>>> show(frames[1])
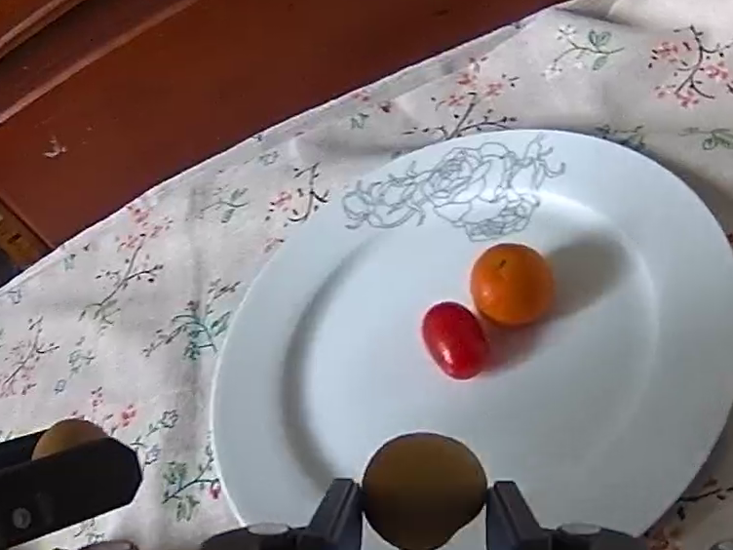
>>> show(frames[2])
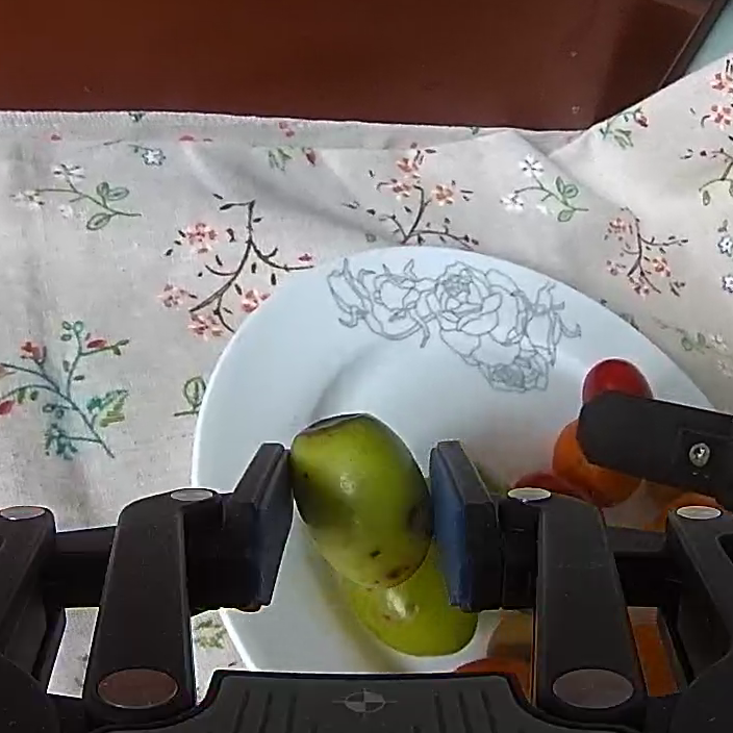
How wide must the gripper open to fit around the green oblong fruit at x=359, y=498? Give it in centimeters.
2.4 centimeters
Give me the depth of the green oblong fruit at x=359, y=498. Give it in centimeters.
13.6 centimeters
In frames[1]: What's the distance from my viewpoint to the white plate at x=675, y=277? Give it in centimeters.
24.0 centimeters
